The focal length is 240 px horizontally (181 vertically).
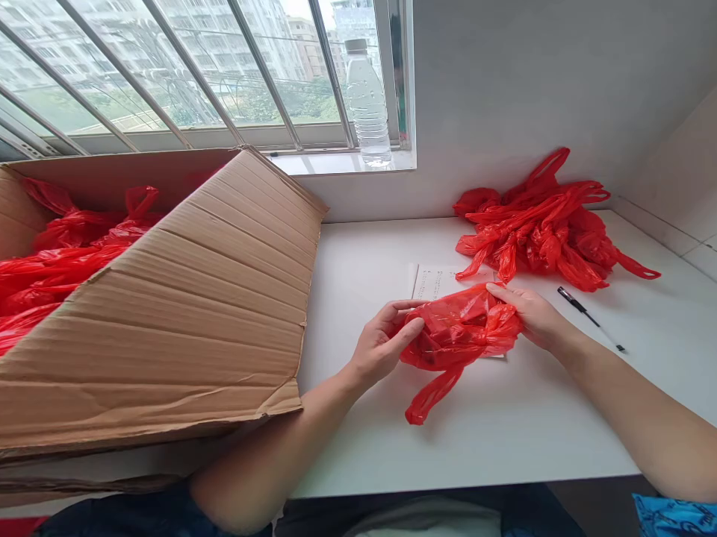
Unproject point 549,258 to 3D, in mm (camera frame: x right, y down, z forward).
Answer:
(326, -23, 343)

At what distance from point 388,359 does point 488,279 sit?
27.4cm

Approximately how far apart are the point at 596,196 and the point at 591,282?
12.54 inches

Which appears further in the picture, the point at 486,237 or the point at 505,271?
the point at 486,237

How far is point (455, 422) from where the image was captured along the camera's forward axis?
26.5 centimetres

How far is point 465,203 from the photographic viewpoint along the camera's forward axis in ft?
1.651

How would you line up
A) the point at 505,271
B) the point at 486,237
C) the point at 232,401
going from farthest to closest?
1. the point at 486,237
2. the point at 505,271
3. the point at 232,401

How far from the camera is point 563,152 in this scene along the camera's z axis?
0.399 metres

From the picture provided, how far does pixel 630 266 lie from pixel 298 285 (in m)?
0.556

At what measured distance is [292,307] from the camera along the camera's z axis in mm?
350

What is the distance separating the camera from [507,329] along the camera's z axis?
23.8 centimetres

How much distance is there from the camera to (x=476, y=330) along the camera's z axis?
25.3 centimetres

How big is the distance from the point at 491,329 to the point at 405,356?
11.3cm

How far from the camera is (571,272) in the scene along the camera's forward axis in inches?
12.78

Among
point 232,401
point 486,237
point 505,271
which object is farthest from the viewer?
point 486,237

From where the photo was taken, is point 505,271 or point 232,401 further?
point 505,271

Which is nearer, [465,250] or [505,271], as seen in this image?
[505,271]

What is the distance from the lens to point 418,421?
0.805 ft

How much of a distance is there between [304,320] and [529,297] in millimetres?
306

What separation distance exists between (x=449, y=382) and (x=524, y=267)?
0.295m

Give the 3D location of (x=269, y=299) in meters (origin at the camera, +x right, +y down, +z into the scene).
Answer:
(-0.104, 0.050, 0.322)

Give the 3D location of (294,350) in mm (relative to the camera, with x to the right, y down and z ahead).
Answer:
(-73, 132, 311)

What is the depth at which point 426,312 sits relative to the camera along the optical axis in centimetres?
26.5
